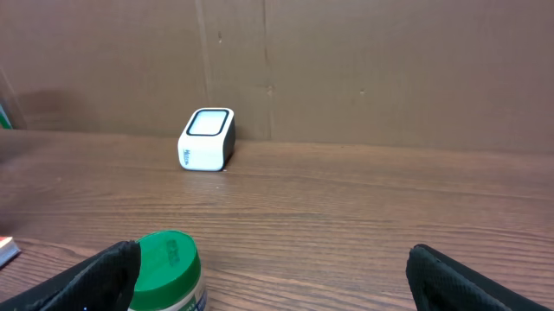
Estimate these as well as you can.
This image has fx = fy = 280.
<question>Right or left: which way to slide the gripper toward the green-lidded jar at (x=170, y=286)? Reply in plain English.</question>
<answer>To center on the green-lidded jar at (x=170, y=286), the arm must translate left.</answer>
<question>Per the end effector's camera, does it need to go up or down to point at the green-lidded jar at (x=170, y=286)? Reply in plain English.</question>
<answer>In the camera picture, the vertical way to aim at the green-lidded jar at (x=170, y=286) is down.</answer>
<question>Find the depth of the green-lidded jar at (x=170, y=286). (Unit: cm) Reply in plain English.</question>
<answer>The distance from the camera to the green-lidded jar at (x=170, y=286) comes out to 21.2 cm.</answer>
